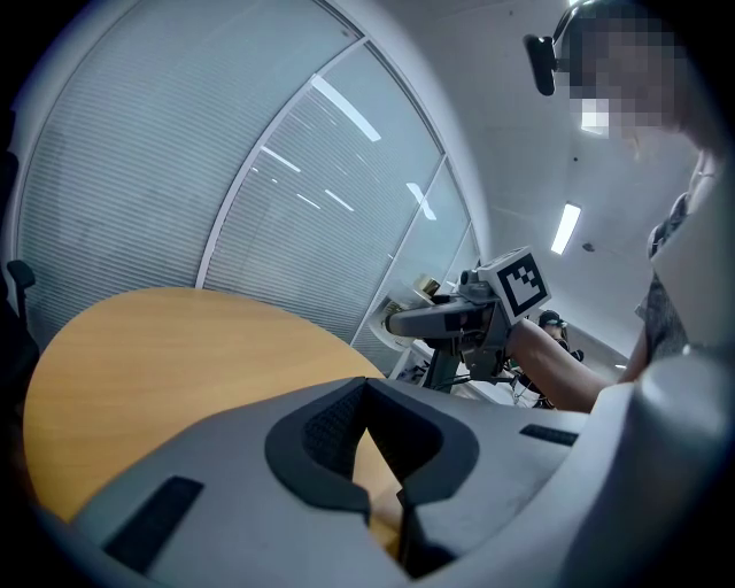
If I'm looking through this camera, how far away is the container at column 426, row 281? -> Close to 21.1 centimetres.
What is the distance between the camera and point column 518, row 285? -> I'd say 14.7 centimetres.
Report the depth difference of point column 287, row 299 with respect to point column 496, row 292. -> Roughly 75.6 centimetres farther from the camera.
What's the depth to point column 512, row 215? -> Estimated at 237.4 centimetres.
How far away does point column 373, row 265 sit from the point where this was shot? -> It's about 123.1 centimetres away.
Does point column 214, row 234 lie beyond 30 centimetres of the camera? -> yes
